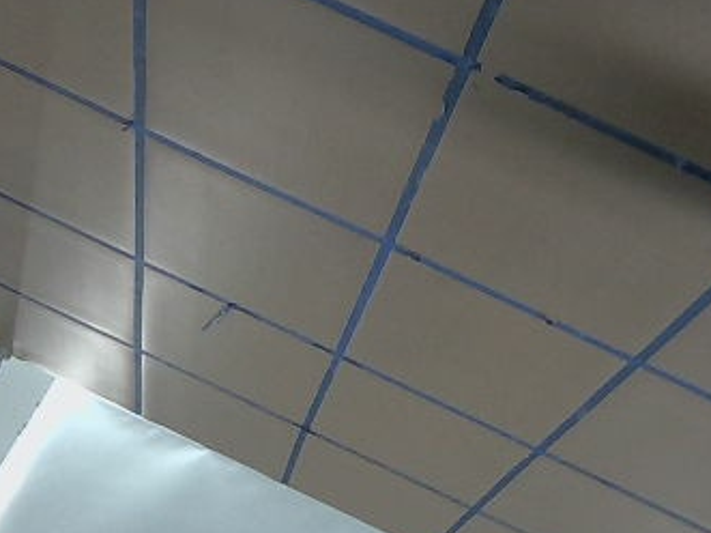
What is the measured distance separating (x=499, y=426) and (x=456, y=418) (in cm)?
5.1

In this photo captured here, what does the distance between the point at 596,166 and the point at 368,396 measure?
51.6 cm

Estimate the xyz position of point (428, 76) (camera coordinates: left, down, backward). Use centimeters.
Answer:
(-5.0, -13.1, -68.9)

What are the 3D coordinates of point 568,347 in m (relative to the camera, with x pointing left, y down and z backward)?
(-0.190, 0.072, -0.889)

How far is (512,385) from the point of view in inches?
38.79

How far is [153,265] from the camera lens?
1.08 m

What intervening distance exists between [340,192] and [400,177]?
69 mm

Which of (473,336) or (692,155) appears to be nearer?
(692,155)

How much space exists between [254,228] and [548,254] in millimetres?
288

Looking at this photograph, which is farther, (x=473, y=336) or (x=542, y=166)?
(x=473, y=336)

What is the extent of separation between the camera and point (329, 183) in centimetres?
83.5

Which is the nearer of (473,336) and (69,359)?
(473,336)

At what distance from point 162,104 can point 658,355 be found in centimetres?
46.9

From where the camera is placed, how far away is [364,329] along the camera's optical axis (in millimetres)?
1013

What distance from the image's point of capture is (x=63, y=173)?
1.00 m

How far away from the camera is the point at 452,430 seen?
3.680 feet

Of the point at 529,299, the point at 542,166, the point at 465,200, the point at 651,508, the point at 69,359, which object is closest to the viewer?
the point at 542,166

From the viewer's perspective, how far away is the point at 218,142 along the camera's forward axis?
853mm

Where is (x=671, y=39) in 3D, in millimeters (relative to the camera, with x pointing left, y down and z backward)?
(-185, -132, -585)

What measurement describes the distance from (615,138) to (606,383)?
0.32 meters

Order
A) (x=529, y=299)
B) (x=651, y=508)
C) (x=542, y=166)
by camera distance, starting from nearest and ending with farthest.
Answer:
1. (x=542, y=166)
2. (x=529, y=299)
3. (x=651, y=508)

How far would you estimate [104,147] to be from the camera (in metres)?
0.93

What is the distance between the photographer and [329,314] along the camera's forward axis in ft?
3.33
